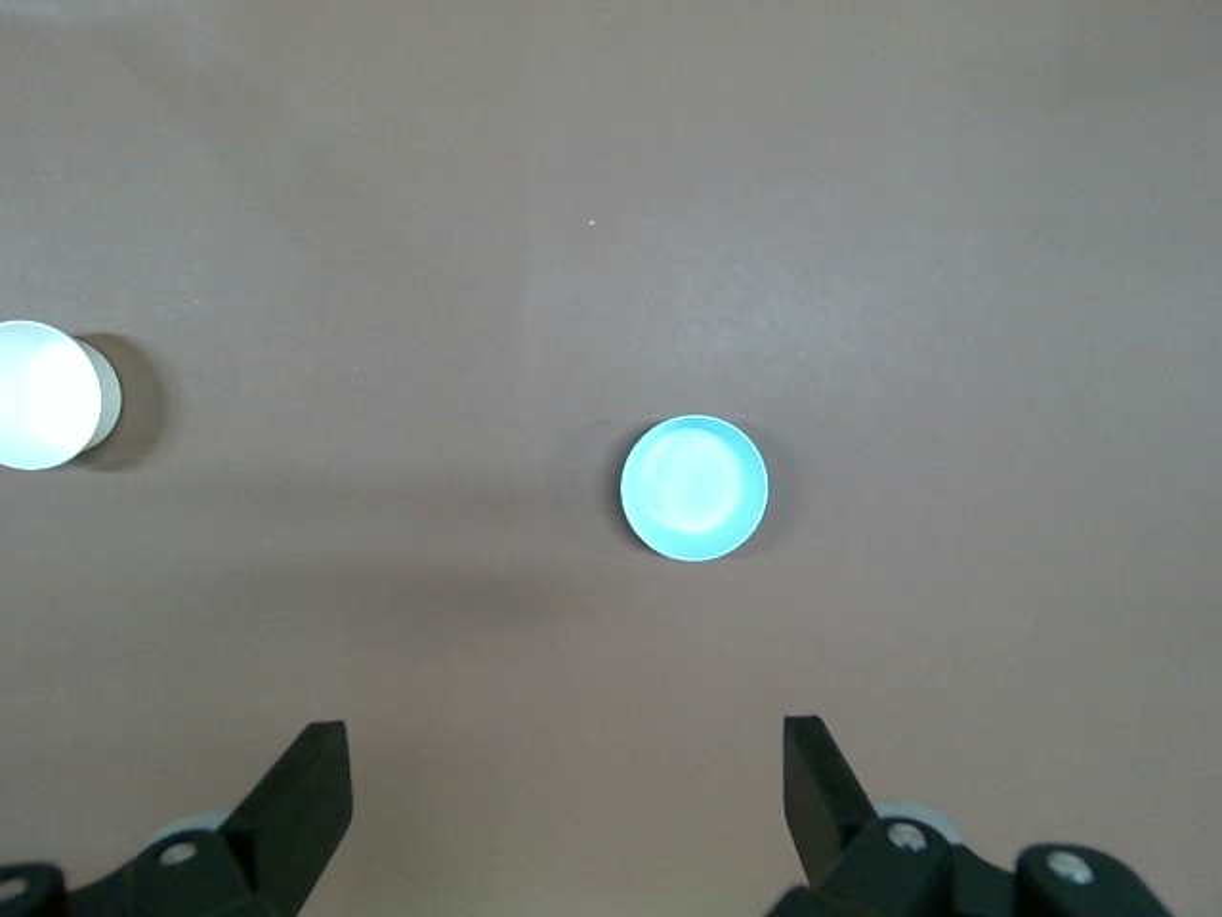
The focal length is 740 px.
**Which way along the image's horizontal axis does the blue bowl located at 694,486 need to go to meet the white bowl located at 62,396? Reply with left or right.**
Left.

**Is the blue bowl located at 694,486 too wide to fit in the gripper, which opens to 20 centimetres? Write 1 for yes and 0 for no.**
0

